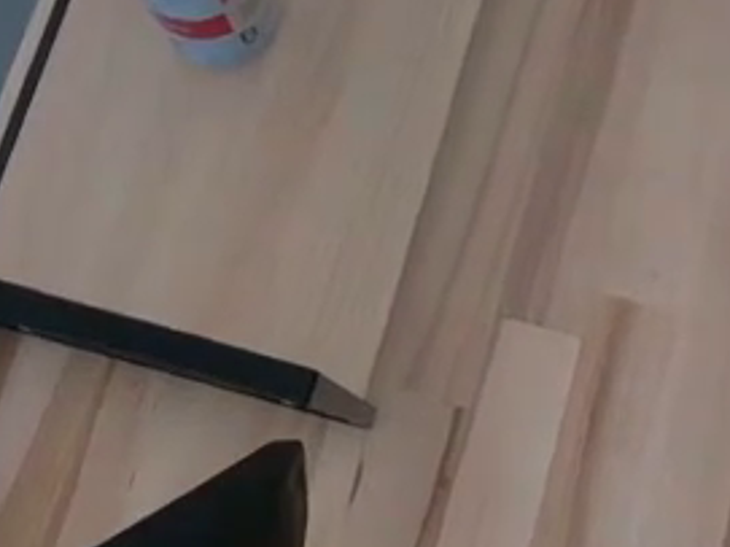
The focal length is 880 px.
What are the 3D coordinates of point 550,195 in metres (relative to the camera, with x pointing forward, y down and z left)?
(0.456, -0.041, -0.099)

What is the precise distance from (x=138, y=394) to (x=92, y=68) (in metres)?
0.161

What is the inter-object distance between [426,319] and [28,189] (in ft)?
0.655

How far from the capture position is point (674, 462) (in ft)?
1.367

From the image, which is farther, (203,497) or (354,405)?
(354,405)

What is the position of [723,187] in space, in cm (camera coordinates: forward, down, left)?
(44.7, -4.6, -19.0)

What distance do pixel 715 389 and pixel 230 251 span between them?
24.9 cm

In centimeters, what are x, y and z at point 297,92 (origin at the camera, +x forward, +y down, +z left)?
(43.6, -8.6, 3.1)

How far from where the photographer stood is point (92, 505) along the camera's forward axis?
17.50 inches

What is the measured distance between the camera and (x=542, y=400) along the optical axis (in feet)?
1.416

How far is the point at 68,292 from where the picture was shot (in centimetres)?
42.5

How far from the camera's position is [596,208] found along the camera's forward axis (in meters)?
0.452

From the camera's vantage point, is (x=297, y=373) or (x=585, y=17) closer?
(x=297, y=373)

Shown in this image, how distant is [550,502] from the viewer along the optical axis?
0.419 meters

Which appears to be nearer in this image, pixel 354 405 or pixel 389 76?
pixel 354 405

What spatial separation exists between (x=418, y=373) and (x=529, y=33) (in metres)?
0.195

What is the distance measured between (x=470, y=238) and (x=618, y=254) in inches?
3.06

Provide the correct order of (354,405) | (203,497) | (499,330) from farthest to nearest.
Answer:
(499,330)
(354,405)
(203,497)

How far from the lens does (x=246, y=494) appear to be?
8.5cm

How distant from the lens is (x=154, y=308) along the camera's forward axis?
16.47 inches

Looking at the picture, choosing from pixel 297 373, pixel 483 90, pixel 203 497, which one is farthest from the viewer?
pixel 483 90

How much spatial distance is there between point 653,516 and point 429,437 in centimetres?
11.8

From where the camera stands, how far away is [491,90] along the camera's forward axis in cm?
47.4
